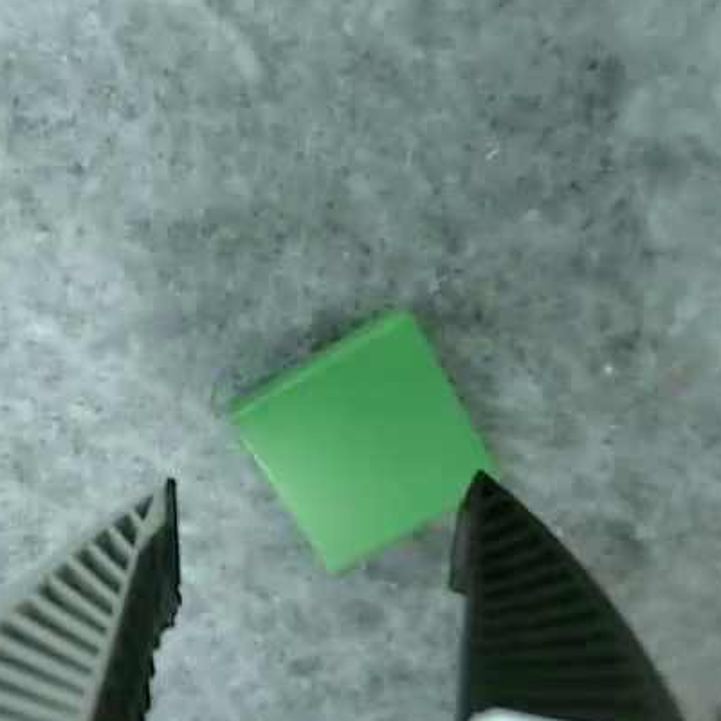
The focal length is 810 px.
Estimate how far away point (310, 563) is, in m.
0.156
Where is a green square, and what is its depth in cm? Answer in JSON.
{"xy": [363, 437], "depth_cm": 13.9}
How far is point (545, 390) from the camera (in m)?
0.148
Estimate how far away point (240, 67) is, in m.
0.132
